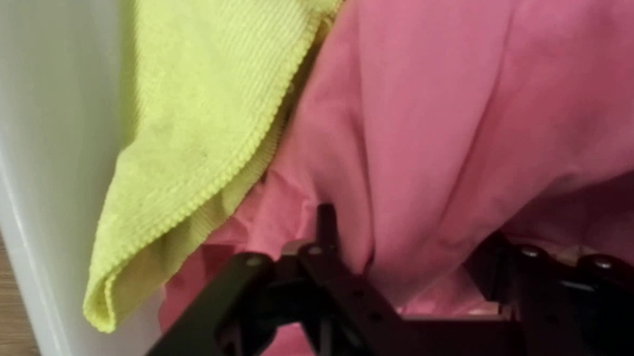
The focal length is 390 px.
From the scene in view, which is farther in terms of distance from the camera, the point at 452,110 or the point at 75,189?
the point at 75,189

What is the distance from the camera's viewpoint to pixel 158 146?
14.9cm

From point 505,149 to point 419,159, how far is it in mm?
29

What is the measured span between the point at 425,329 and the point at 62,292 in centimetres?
13.0

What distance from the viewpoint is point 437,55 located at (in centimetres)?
12.4

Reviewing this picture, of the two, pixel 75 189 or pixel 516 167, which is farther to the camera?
pixel 75 189

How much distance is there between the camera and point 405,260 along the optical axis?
134 mm

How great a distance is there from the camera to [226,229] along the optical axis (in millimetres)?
172

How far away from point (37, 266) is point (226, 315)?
0.09 metres

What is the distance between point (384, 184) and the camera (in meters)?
0.13

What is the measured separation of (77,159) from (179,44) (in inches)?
2.28

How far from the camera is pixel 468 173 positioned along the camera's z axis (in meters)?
0.13

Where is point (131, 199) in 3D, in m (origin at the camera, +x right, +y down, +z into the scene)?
(-0.066, 0.008, 0.141)

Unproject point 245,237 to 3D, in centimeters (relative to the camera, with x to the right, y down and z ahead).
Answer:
(-3.1, 2.6, 17.1)

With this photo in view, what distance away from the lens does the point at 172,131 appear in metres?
0.15

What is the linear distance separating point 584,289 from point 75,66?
0.18 metres

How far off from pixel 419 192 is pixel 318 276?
45 millimetres

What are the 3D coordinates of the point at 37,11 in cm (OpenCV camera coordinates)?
(-9.3, -5.6, 13.3)

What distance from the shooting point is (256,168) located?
0.15 metres

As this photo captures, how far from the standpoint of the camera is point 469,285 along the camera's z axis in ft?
0.49
